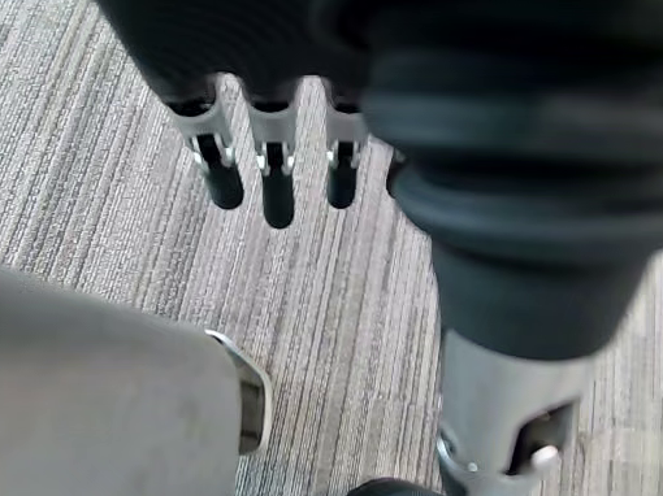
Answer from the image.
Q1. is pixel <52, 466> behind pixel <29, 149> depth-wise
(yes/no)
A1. No

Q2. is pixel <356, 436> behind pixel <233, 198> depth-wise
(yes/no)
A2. Yes

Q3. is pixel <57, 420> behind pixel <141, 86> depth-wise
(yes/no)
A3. No

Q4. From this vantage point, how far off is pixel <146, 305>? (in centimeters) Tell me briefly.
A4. Approximately 39.7 cm.

